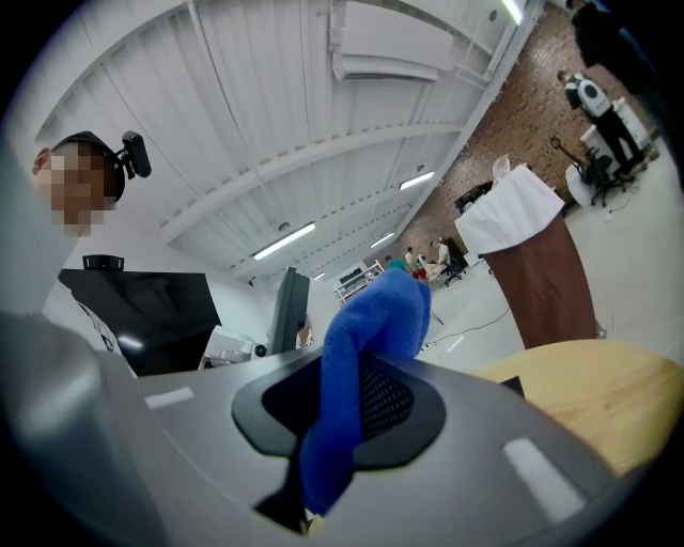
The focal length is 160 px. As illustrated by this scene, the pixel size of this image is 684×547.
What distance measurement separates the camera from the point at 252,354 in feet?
0.612

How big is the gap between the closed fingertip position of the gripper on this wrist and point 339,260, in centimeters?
495.5

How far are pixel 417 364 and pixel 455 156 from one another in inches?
196.31

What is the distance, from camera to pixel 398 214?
4954 millimetres

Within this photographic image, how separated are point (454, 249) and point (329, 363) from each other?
508.4cm

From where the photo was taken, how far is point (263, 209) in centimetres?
231.3

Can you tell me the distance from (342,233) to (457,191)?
342.4 centimetres

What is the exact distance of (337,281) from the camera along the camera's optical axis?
4895 mm

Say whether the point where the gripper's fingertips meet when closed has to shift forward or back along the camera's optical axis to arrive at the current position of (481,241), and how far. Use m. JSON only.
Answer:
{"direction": "forward", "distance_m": 0.451}

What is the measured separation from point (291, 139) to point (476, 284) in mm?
3790

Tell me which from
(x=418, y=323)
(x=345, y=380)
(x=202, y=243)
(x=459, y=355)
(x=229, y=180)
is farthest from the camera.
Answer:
(x=202, y=243)

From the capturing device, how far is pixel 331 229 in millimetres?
4088

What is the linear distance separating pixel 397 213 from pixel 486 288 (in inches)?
140.74

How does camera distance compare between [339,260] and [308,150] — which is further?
[339,260]

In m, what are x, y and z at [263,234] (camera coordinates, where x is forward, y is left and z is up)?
(2.800, 1.498, 0.627)

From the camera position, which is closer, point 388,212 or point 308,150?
point 308,150

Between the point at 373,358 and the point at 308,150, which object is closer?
the point at 373,358

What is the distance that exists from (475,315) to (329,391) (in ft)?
8.075

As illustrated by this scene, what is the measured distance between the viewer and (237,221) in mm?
2177

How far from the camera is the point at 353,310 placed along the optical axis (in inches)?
3.72

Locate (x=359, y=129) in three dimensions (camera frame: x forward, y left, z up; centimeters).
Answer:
(190.3, -23.2, 200.1)

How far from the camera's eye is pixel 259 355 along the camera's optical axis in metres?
0.189

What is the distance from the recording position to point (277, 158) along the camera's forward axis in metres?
1.693

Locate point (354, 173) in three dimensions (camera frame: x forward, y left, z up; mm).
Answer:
(2724, -197, 1745)

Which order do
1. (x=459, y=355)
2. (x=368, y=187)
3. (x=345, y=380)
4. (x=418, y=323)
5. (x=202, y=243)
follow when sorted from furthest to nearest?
(x=368, y=187)
(x=202, y=243)
(x=459, y=355)
(x=418, y=323)
(x=345, y=380)

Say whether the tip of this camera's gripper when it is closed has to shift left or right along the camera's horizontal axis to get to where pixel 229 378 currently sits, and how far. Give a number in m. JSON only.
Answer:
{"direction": "left", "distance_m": 0.041}

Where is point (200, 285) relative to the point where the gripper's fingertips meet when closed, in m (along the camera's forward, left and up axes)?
(0.736, 0.925, -0.063)
